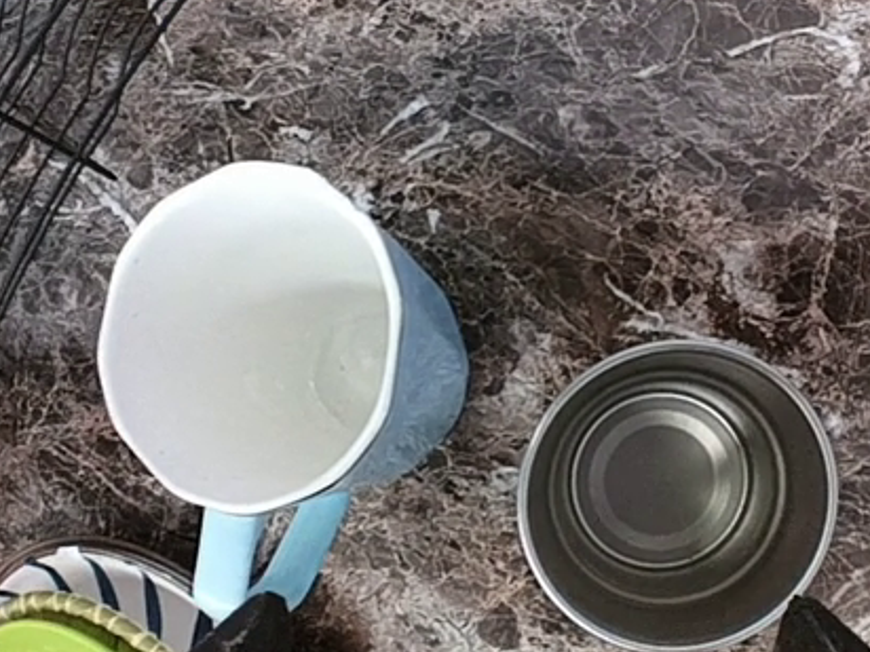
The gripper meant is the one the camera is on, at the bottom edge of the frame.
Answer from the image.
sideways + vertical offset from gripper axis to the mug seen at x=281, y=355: 86 millimetres to the left, 39 millimetres down
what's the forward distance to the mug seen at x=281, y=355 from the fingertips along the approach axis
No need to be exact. approximately 138 millimetres
